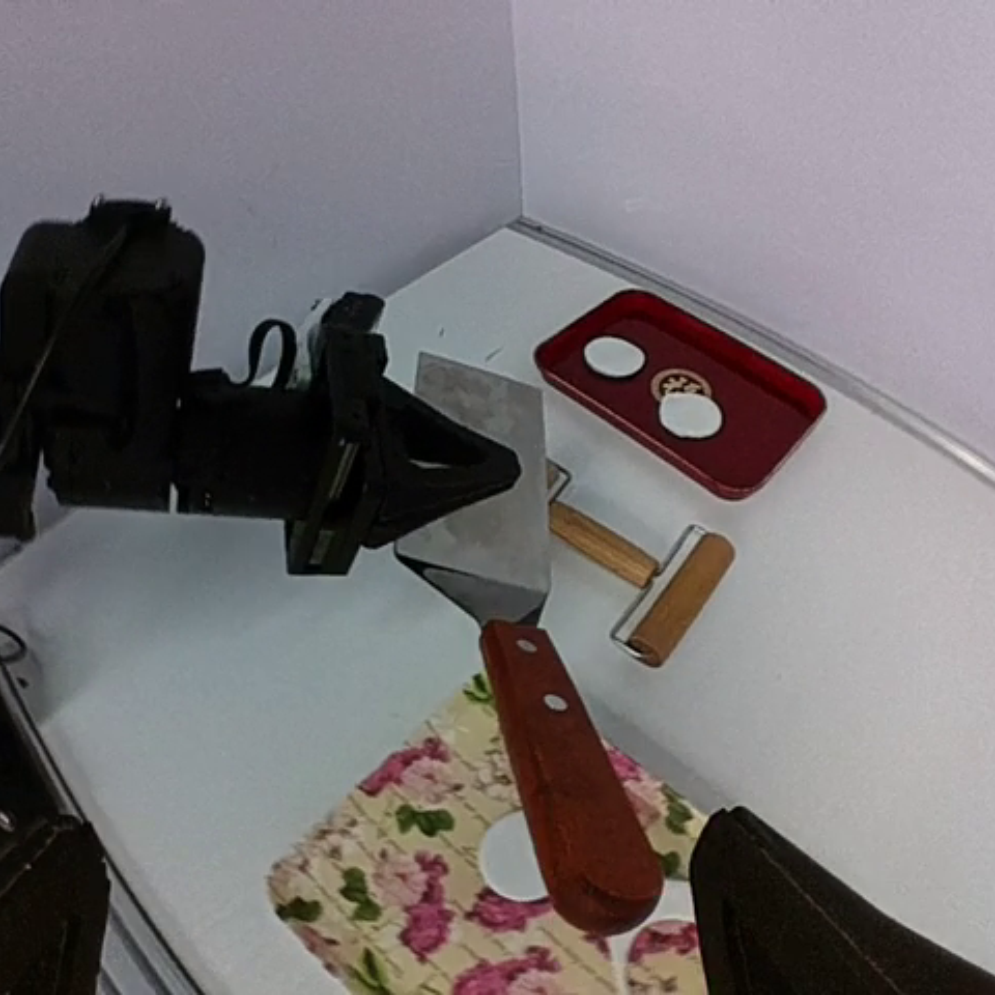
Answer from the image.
**Which way would a fan aimed from the grey metal blade at (484, 554) at the wooden rolling-pin handle at (695, 581) push the air, right or left as seen by the camera? Return JSON.**
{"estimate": "right"}

**Starting from the middle of the photo, should the arm slide right or left to avoid the wooden rolling-pin handle at (695, 581)? Return JSON.**
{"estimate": "left"}

